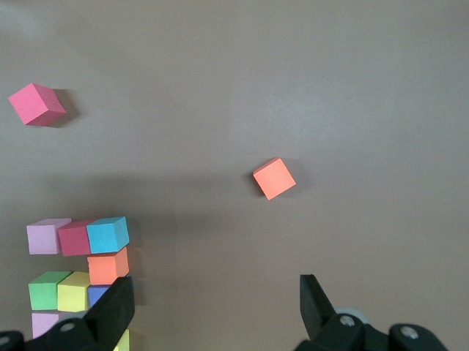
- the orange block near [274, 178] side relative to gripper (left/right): right
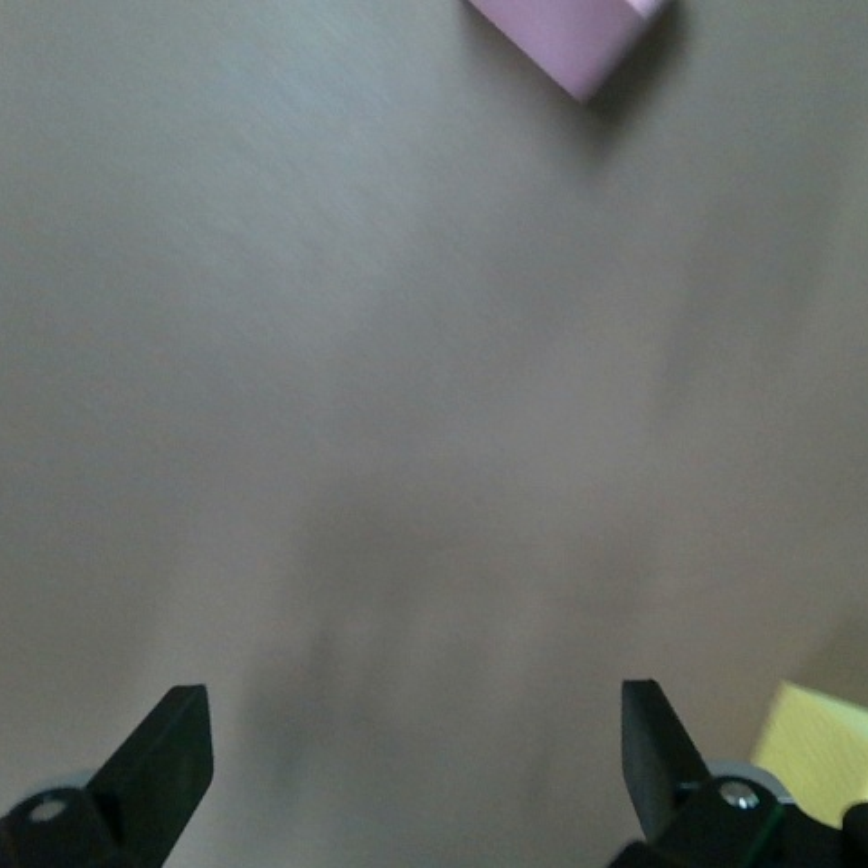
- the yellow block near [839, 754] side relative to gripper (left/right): right
